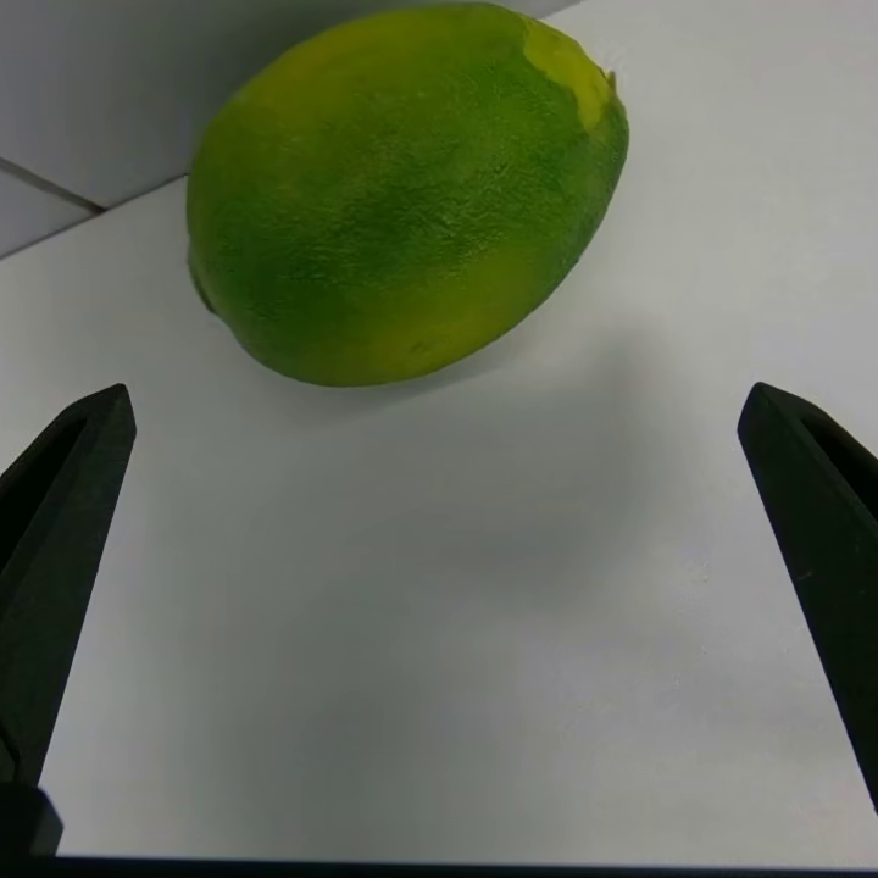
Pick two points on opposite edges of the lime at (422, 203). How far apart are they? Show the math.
True span: about 6.4 cm
Edge pixels: (285, 52), (525, 317)
Apparent span = sqrt((525 - 285)^2 + (317 - 52)^2) = 358 px
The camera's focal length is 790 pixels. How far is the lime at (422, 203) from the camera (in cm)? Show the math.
Distance = focal length * true span / apparent span = 790 * 6.4 / 358 = 14.1 cm
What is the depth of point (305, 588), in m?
0.198
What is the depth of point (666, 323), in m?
0.177
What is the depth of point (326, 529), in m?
0.197
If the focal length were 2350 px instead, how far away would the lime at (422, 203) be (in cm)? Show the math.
Distance = focal length * true span / apparent span = 2350 * 6.4 / 358 = 42.0 cm
